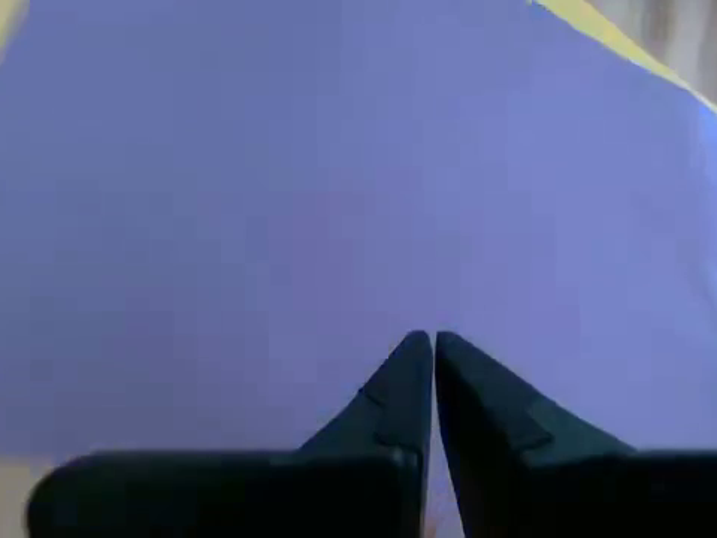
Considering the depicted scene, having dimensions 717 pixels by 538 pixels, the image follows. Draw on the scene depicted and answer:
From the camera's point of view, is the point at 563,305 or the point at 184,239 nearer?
the point at 184,239

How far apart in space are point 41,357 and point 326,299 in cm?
8.0

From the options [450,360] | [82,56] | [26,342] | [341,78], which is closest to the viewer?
[450,360]

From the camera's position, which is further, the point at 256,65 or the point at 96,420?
the point at 256,65

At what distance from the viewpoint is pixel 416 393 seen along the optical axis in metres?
0.072

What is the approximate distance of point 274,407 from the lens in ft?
0.490

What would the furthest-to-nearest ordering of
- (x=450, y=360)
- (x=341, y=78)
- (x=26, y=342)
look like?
1. (x=341, y=78)
2. (x=26, y=342)
3. (x=450, y=360)

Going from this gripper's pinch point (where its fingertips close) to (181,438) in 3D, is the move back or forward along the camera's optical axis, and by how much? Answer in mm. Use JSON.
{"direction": "forward", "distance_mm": 30}

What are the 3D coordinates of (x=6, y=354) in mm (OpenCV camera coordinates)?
(-89, 22, 129)

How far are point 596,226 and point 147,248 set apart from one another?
0.190 m

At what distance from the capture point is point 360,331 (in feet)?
0.544

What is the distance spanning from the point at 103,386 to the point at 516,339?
0.142 meters

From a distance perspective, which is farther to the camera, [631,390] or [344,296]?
[631,390]

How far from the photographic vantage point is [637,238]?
229 millimetres

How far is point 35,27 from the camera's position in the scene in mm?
152

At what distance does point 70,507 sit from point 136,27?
168 millimetres

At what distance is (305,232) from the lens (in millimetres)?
167

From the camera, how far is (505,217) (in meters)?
0.201

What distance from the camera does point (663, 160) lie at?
25.2cm

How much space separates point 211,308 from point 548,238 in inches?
5.62

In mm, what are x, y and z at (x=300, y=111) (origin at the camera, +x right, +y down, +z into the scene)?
(-20, -57, 178)

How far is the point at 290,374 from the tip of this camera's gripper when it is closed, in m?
0.061

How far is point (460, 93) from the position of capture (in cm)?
20.9

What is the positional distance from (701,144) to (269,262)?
26.5 cm

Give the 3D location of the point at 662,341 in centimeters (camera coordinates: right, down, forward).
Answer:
(14.4, 3.4, 21.7)

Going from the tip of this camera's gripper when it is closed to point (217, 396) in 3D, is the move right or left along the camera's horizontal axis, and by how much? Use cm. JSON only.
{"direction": "left", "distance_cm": 5.9}

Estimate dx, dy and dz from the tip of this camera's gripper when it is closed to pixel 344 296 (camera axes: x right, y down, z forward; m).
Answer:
(-0.022, -0.011, 0.058)
